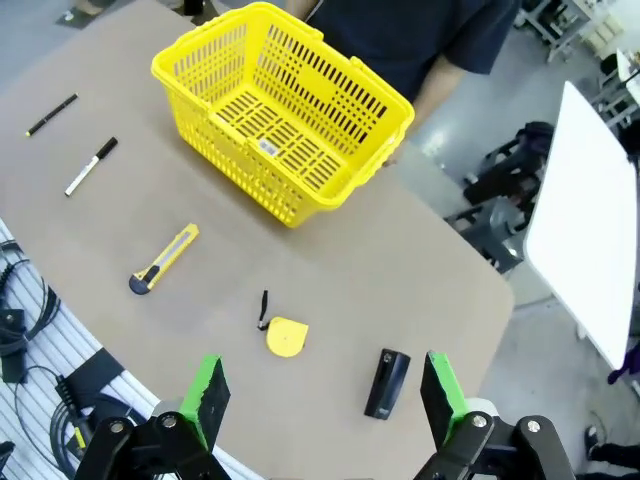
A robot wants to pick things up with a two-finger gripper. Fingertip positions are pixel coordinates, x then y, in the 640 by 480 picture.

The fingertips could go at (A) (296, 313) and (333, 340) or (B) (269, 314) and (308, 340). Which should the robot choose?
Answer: B

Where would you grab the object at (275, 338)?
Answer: [[276, 312], [294, 360]]

